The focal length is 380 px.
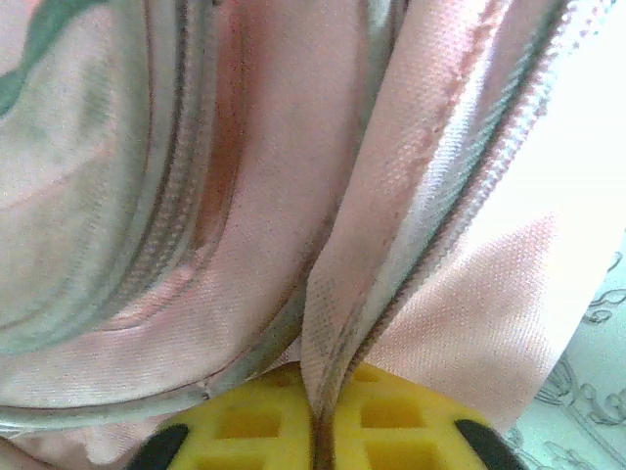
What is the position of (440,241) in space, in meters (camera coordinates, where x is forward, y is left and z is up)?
(0.071, -0.023, -0.001)

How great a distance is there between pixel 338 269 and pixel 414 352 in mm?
35

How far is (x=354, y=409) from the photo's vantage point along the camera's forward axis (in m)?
0.069

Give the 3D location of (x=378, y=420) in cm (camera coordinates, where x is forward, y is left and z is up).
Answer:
(7.2, -1.2, -3.5)

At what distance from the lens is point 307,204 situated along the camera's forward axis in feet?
0.283

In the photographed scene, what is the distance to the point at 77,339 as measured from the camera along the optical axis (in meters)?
0.102

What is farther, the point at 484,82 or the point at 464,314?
the point at 464,314

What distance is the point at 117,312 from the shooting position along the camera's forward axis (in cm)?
9.9

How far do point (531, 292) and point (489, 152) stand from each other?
0.125ft

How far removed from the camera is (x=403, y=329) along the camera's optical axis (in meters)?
0.089

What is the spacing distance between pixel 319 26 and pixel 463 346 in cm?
7.8

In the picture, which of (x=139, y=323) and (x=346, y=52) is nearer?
(x=346, y=52)

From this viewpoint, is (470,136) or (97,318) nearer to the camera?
(470,136)

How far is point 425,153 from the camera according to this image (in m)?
0.064

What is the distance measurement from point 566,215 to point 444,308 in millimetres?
33

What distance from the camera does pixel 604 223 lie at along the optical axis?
0.083 metres

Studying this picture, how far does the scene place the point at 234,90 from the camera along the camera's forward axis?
90 millimetres

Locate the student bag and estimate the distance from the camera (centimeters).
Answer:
(410, 196), 6.6 centimeters
